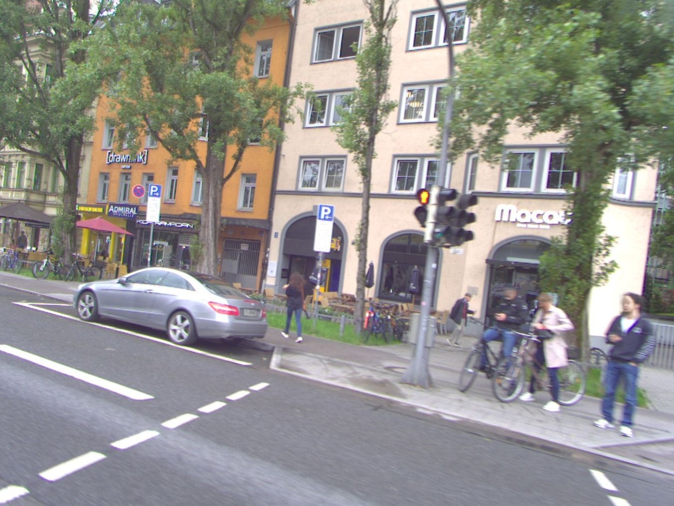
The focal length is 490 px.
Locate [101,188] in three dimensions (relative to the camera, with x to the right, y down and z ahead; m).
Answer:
(-15.20, -4.03, 31.05)

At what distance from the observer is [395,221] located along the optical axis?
21293 mm

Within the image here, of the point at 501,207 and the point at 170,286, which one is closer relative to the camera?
the point at 170,286

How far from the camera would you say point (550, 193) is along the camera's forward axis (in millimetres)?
17645

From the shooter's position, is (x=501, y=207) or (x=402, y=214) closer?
(x=501, y=207)

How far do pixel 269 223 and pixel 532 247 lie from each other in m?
12.0

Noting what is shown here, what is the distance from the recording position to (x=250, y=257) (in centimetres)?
2523

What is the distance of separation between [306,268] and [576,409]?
17.1 meters

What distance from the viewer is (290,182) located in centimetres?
2401

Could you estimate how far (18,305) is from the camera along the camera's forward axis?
11.1 meters

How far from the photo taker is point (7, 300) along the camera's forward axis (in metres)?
11.9

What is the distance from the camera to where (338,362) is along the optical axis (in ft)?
30.2

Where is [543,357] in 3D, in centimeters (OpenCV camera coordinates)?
(320, 158, 784)

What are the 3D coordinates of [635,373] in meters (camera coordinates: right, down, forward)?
(3.93, 1.54, 6.71)

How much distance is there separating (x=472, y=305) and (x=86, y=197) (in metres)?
25.6

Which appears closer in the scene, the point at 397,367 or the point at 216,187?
the point at 397,367

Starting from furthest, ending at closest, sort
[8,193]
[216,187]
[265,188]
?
[8,193]
[265,188]
[216,187]

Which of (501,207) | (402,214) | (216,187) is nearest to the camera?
(216,187)

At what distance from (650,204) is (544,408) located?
12.5 metres

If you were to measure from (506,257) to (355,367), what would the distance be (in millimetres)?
11124

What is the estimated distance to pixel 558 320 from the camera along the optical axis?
7740 millimetres

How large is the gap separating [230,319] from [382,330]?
17.9 feet

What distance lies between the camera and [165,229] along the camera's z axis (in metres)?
25.5
